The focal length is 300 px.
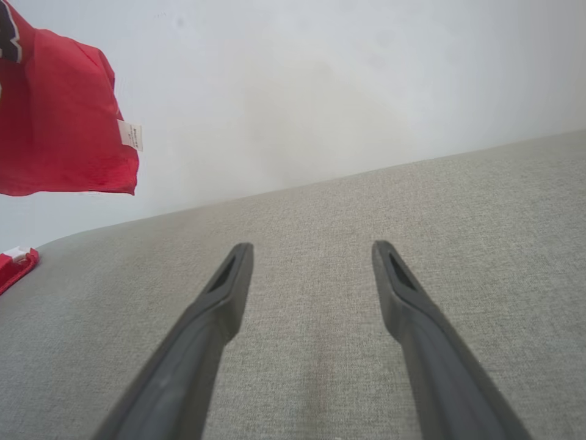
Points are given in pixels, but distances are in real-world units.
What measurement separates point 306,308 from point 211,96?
0.44 metres

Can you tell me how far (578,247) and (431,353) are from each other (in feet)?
0.59

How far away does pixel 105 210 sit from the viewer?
2.242ft

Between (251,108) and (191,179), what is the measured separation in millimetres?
185

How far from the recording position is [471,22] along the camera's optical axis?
39.1cm

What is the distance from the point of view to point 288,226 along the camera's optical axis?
11.62 inches

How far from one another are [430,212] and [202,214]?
27.9 cm

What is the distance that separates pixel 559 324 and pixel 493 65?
41.3 centimetres

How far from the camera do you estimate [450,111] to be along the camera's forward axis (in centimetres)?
44.8

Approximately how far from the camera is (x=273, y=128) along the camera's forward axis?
52.2 cm

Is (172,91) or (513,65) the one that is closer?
(513,65)

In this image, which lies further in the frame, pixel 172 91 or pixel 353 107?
pixel 172 91

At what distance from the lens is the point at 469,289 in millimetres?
166

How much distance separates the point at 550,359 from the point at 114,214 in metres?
0.76

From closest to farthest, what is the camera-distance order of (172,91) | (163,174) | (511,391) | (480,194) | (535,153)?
(511,391) → (480,194) → (535,153) → (172,91) → (163,174)

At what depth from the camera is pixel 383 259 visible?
94mm

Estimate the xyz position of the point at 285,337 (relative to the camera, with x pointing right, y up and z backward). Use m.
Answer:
(-0.004, -0.073, -0.182)

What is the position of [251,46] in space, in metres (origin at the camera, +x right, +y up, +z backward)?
(-0.060, 0.255, -0.469)

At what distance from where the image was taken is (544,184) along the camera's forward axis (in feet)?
0.75

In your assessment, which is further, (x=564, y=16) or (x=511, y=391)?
(x=564, y=16)

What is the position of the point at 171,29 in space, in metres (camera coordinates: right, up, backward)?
(-0.178, 0.282, -0.482)

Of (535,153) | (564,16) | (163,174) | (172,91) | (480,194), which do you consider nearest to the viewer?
(480,194)

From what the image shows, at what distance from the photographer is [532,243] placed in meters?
0.18
